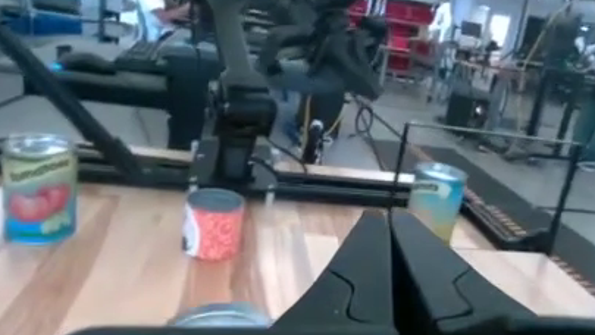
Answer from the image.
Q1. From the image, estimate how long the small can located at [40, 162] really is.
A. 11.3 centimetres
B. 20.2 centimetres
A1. A

